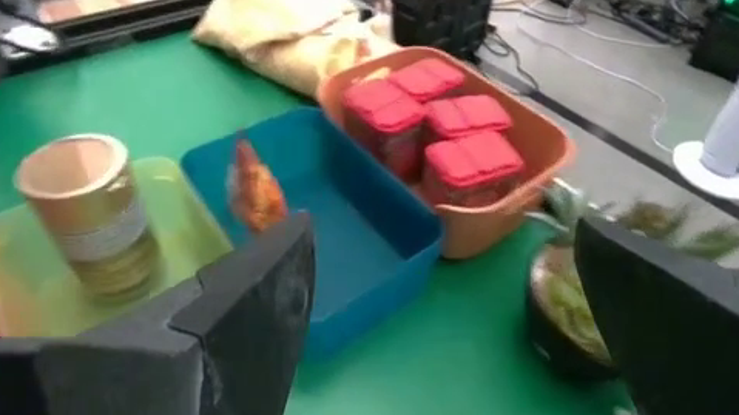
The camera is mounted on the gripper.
What's the tan cylinder's width?
Options: 2.7 cm | 5.6 cm

5.6 cm

Longest visible extent of the tan cylinder?
Options: 6.4 cm | 11.3 cm | 35.5 cm | 20.1 cm

11.3 cm

Depth estimate for the blue tray located at (377, 227), please.
Options: 90.4 cm | 42.5 cm

42.5 cm

Depth estimate for the tan cylinder, please.
Options: 14.5 cm | 30.4 cm

30.4 cm

